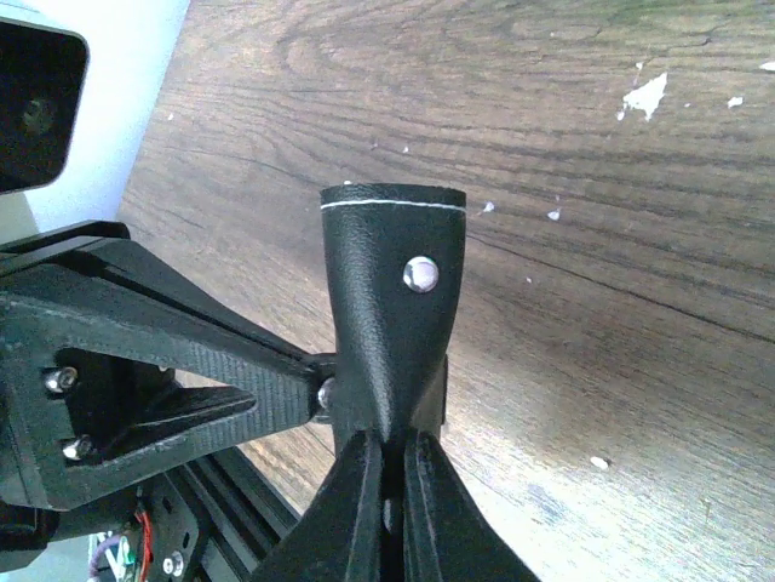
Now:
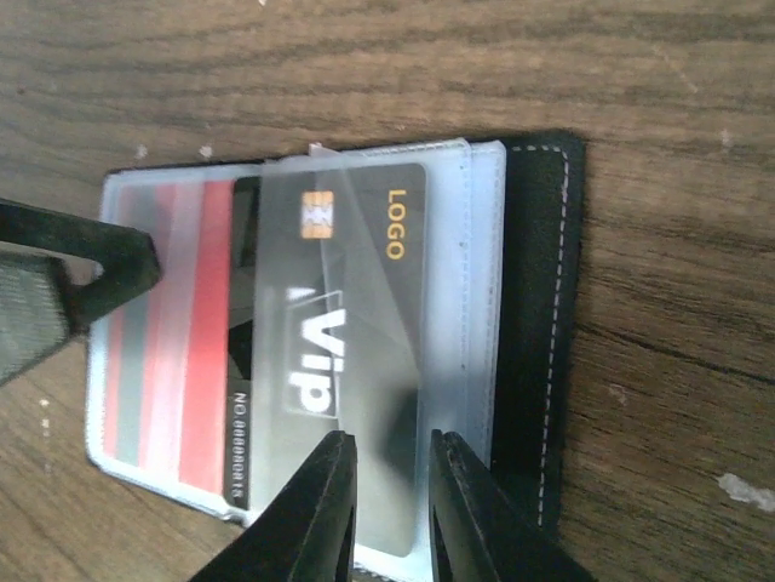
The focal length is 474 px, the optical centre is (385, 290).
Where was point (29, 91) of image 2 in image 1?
[381, 149]
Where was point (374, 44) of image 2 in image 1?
[726, 162]
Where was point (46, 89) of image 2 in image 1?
[398, 150]
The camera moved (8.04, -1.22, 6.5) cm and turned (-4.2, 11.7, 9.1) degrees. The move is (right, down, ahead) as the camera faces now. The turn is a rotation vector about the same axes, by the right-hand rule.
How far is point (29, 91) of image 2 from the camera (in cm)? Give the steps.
In image 1: (381, 149)
Lens distortion: small
Corrected for the turn = (381, 149) rotated by (4.2, -11.7, -9.1) degrees = (255, 116)
Parallax in x = 255 − 29 = 226 px
Pixels from centre = 255 − 385 = -130 px
Depth = (focal length × move right − pixels from centre × move ahead) ÷ parallax = (474 × 8.04 − (-130) × 6.5) ÷ 226 = (3810.96 − (-845)) ÷ 226 = 4655.96 ÷ 226 = 20.6 cm
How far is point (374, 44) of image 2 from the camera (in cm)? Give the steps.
In image 1: (726, 162)
Lens distortion: small
Corrected for the turn = (726, 162) rotated by (4.2, -11.7, -9.1) degrees = (579, 99)
Parallax in x = 579 − 374 = 205 px
Pixels from centre = 579 − 385 = 194 px
Depth = (focal length × move right − pixels from centre × move ahead) ÷ parallax = (474 × 8.04 − 194 × 6.5) ÷ 205 = (3810.96 − 1261) ÷ 205 = 2549.96 ÷ 205 = 12.4 cm
